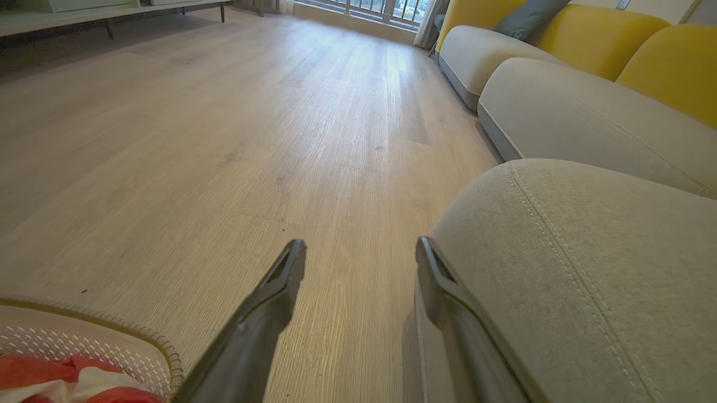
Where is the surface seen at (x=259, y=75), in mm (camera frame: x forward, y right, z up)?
(1407, -503, 648)

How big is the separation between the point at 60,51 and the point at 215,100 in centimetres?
85.8

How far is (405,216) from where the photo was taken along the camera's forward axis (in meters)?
0.75

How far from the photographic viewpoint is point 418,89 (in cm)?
176.9

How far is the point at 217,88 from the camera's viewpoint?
1.18 meters

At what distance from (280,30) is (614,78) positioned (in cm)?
240.4

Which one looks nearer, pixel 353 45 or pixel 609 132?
pixel 609 132

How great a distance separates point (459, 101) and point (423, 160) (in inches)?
37.31

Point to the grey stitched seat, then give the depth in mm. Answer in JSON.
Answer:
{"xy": [587, 269], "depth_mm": 188}

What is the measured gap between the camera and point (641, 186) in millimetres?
262

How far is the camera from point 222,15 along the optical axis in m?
2.17

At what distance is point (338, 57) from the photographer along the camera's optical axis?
2.01 m

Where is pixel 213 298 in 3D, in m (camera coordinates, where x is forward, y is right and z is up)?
(0.480, -0.250, -0.167)

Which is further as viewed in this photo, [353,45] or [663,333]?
[353,45]

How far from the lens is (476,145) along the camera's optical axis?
1.24 m

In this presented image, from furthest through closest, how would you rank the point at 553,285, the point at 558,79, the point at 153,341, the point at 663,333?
the point at 558,79 → the point at 153,341 → the point at 553,285 → the point at 663,333

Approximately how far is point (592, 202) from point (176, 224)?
26.96 inches

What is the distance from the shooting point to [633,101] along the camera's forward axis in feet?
2.63
